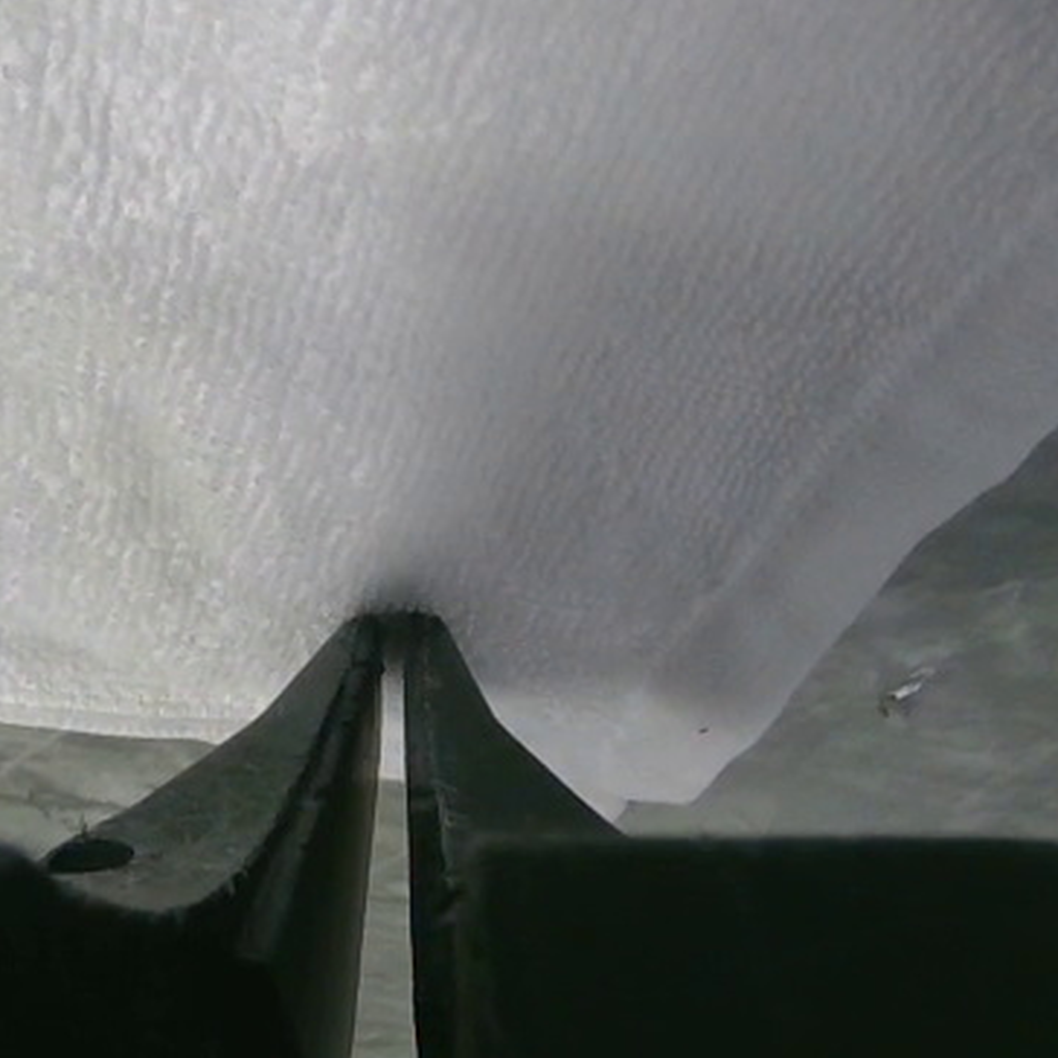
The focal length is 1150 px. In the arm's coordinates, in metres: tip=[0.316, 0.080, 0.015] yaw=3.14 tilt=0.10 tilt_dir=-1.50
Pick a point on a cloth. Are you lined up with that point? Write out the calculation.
Cloth: pixel (77, 254)
Where the gripper would land: (392, 644)
Error right in the image ≈ -0.027 m
Error up in the image ≈ 0.061 m
Image right, in the arm's axes = (cos(yaw), sin(yaw)) = (cos(3.14), sin(3.14)) = (-1.000, 0.002)
Image up, in the arm's axes = (-sin(yaw), cos(yaw)) = (-0.002, -1.000)
Move = error right × image right + error up × image up = -0.027 × (-1.000, 0.002) + 0.061 × (-0.002, -1.000) = (0.027, -0.061) m
Target = tip + move = (0.316, 0.080) + (0.027, -0.061) = (0.343, 0.019) m
Distance to move = √(0.027² + (-0.061)²) = 0.067 m
Lined up (within 0.02 m)? 0.067 ≥ 0.02, so no
